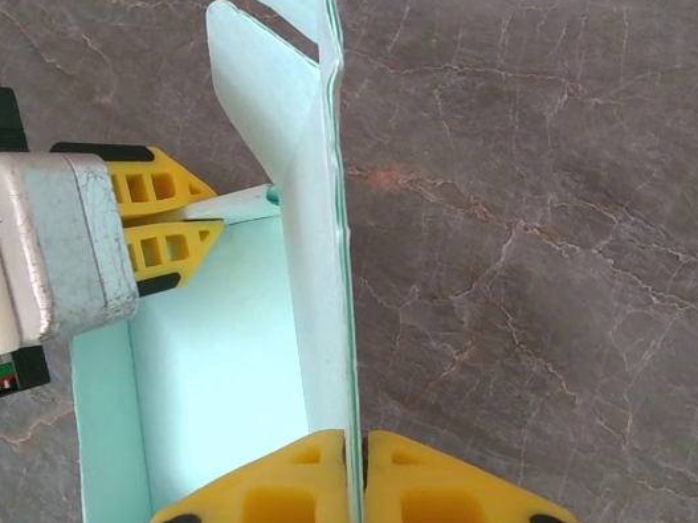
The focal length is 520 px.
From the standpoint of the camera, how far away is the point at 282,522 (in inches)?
2.84

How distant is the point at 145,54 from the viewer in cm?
27.0

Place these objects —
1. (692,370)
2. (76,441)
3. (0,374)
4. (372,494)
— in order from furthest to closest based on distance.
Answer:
1. (76,441)
2. (692,370)
3. (0,374)
4. (372,494)

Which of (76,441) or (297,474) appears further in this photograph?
(76,441)

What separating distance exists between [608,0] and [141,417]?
27.7 centimetres

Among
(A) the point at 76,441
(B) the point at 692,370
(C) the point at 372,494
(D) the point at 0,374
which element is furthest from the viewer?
(A) the point at 76,441

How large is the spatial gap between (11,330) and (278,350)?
0.127m

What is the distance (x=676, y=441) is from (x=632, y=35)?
166 mm

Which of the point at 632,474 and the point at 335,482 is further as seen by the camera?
the point at 632,474

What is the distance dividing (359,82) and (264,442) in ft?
0.552

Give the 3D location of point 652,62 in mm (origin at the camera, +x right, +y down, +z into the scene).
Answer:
(125, -82, 208)

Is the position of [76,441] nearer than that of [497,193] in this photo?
No

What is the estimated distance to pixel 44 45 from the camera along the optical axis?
28.7cm

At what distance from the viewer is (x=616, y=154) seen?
210 millimetres

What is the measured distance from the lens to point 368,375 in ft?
0.758

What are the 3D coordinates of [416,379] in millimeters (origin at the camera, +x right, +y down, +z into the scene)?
(30, 52, 226)

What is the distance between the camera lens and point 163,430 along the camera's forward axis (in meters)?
0.237

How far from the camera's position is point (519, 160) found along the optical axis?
0.220 m

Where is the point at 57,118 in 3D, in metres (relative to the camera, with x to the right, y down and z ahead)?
(-0.157, -0.077, 0.282)

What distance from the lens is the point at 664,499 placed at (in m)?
0.199

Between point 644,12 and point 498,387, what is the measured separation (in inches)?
6.61

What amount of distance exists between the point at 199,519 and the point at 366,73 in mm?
214

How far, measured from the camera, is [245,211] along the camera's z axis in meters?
0.220
